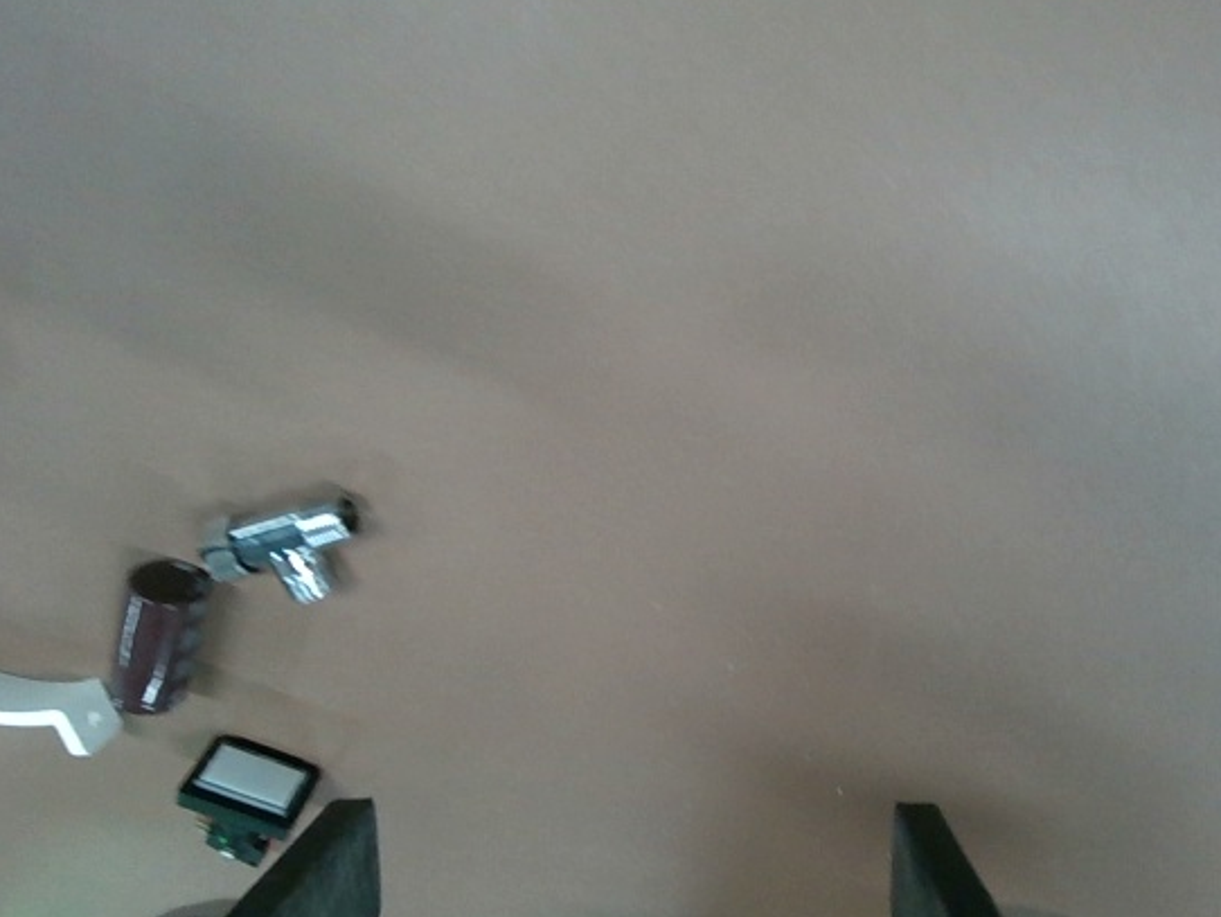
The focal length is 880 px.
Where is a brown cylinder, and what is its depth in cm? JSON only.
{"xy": [158, 636], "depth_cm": 34.6}
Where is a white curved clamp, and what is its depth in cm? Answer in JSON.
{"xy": [79, 708], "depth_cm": 37.6}
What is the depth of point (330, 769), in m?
0.41
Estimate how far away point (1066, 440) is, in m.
0.33
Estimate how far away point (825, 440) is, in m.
0.33
